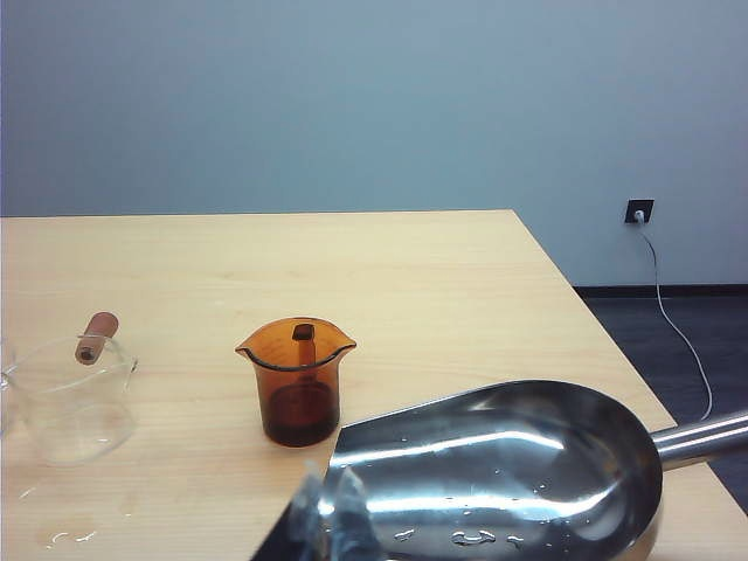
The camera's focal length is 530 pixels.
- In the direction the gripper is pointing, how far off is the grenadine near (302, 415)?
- 16.6 cm
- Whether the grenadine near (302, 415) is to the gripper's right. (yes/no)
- no
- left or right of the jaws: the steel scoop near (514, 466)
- right
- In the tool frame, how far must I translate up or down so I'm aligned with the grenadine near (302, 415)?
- 15.5 cm down
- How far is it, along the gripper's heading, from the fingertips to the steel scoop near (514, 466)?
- 13.0 cm
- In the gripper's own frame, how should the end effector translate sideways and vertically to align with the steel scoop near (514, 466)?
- 7.8 cm right; 15.4 cm down
